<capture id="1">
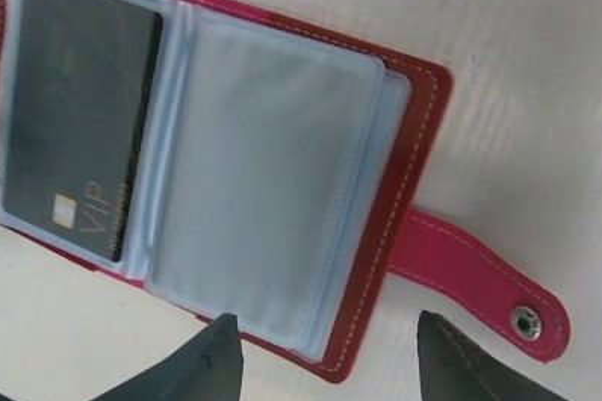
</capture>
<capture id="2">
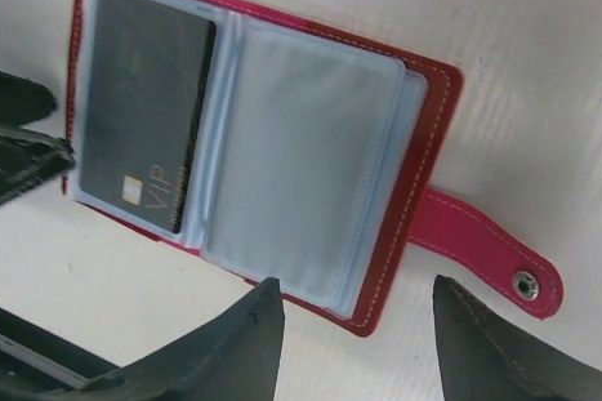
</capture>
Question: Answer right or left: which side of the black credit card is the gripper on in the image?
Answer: right

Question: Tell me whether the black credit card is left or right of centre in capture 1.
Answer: left

